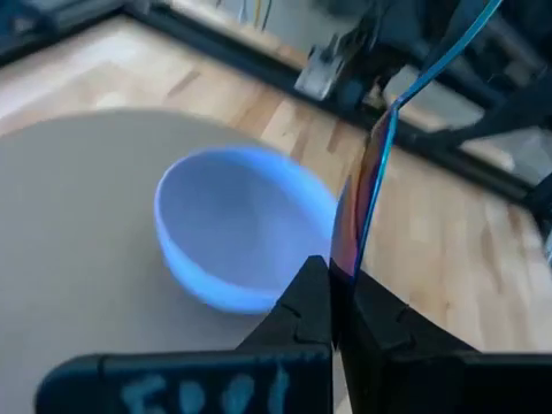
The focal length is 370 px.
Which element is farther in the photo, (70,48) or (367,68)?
(367,68)

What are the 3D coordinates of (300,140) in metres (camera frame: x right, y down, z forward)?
(0.035, -0.090, 0.509)

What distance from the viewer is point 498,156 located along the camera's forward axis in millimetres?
662

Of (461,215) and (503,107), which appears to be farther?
(461,215)

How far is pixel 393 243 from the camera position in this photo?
43.2 centimetres

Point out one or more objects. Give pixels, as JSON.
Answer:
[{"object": "thin handle", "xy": [437, 69]}]

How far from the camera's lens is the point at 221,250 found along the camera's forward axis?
13.17 inches

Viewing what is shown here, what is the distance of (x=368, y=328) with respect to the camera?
0.07 metres

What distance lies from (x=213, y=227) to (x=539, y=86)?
0.900ft

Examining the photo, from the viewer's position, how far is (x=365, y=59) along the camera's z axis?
515 millimetres

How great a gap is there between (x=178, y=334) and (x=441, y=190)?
1.407 feet

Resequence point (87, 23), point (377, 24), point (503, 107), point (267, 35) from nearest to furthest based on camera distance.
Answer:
point (503, 107) → point (377, 24) → point (87, 23) → point (267, 35)

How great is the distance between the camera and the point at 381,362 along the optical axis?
61 mm

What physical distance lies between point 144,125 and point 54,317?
233 millimetres

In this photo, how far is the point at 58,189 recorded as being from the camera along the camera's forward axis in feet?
1.11

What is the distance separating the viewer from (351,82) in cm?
54.7

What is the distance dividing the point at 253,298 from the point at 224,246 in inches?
4.01

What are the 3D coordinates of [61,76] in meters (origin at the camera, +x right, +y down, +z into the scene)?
(-0.243, -0.148, 0.440)
